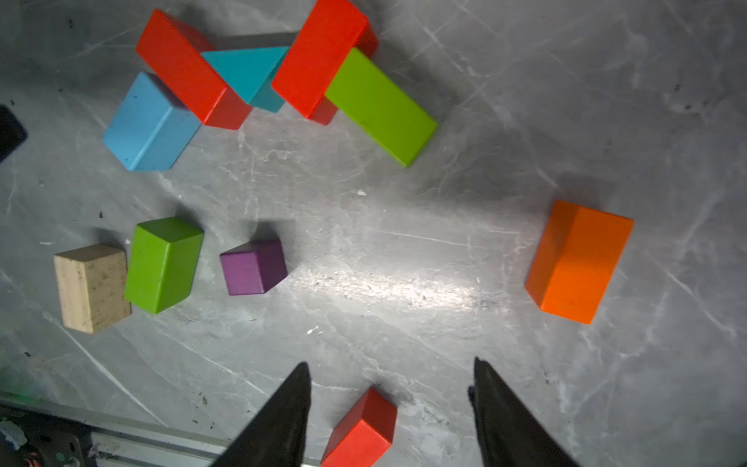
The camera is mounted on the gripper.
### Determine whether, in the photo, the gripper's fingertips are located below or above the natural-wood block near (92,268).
below

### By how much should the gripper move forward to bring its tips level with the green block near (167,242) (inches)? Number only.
3.9

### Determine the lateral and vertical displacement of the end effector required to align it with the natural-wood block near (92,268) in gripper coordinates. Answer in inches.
left by 9.2 / down by 1.3

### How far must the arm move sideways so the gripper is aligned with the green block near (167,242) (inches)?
left by 6.1

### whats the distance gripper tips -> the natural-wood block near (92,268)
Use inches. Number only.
10.3

